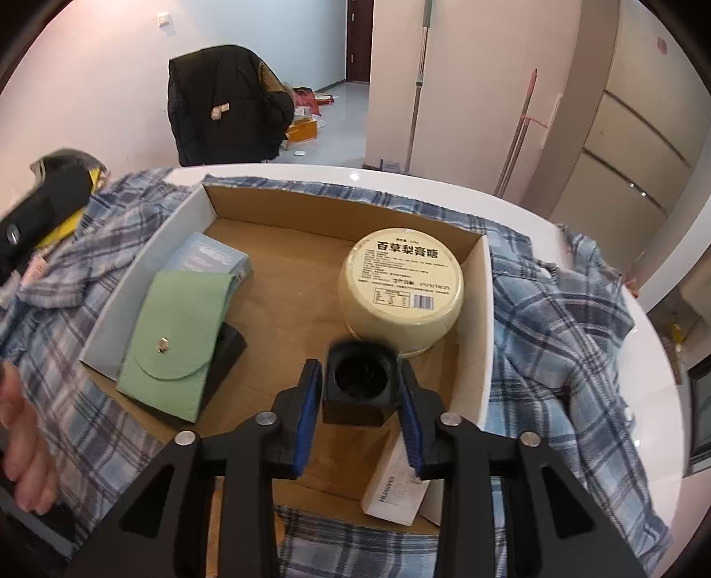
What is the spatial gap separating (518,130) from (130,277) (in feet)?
4.181

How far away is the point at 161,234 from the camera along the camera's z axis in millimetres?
174

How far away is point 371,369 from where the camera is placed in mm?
115

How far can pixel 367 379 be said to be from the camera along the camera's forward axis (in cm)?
11.7

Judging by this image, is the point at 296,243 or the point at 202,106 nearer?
the point at 296,243

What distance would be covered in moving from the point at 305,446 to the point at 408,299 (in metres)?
0.088

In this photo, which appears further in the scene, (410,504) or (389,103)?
(389,103)

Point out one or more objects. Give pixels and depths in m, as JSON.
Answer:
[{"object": "green snap pouch", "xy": [178, 341], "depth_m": 0.139}, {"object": "cream round tin", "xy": [399, 290], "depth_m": 0.140}, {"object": "white Huawei box", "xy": [395, 488], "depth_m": 0.091}, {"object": "light blue box", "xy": [208, 257], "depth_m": 0.183}, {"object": "shallow cardboard box", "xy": [148, 266], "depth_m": 0.168}, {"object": "plaid cloth", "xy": [556, 334], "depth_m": 0.155}]

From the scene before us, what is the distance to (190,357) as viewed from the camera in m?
0.136

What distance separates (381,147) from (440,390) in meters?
1.526

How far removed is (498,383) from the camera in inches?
6.25

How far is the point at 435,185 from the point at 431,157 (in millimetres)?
1227

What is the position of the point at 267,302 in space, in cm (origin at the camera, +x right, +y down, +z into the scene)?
(-6.2, 0.4, 18.9)

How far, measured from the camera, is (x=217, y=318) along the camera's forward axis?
0.149 metres

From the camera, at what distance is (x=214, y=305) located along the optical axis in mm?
152

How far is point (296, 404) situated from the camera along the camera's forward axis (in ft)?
0.275

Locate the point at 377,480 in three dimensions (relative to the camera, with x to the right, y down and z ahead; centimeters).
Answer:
(1.0, 7.7, 9.6)

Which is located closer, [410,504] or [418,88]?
[410,504]
